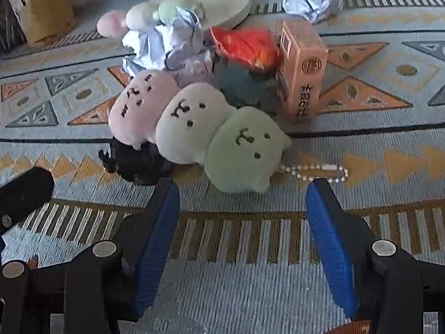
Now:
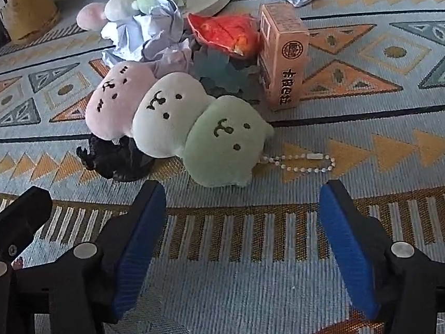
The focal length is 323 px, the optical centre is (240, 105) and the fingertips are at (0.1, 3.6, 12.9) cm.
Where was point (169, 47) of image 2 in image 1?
[190, 57]
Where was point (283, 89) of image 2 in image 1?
[301, 102]
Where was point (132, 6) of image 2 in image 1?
[153, 16]
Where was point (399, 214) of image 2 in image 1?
[407, 222]
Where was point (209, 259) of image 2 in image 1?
[226, 261]
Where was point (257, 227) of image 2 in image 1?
[273, 232]
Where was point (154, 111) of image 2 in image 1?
[178, 119]
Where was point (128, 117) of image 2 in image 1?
[151, 123]
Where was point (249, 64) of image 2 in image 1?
[267, 78]
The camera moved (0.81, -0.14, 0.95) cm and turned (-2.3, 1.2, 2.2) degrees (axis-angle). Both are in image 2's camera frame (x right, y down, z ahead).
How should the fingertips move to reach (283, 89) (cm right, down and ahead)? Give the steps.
In image 1: (301, 102)
Lens distortion: small
Corrected for the turn = (301, 102) rotated by (2.3, -1.2, -2.2) degrees = (294, 87)
Parallax in x = 294 - 283 = 11 px
Pixels from centre = 294 - 240 = 54 px
Depth = (focal length * move right - pixels from centre * move ahead) / parallax = (323 * 0.81 - 54 * 0.95) / 11 = (261.63 - 51.3) / 11 = 210.33 / 11 = 19.1 cm
Right of the camera = (x - centre x) * depth / focal length = (283 - 240) * 19.1 / 323 = 2.5 cm
Down from the camera = (y - centre y) * depth / focal length = (89 - 105) * 19.1 / 323 = -0.9 cm
From the fingertips = (right, down, depth) - fingertips = (2.5, -0.9, 19.1) - (0.1, 3.6, 12.9) = (2.4, -4.5, 6.2) cm
Would the fingertips close on that exact spot? no
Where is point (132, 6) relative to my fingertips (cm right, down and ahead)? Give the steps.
In image 1: (153, 16)
Lens distortion: too large to triangulate
Estimated depth ~ 28.4 cm
Right of the camera ~ -10.2 cm
Down from the camera ~ -9.4 cm
From the fingertips = (right, down, depth) - fingertips = (-10.2, -9.4, 28.4) - (0.1, 3.6, 12.9) = (-10.3, -13.0, 15.5) cm
Would the fingertips close on that exact spot? no
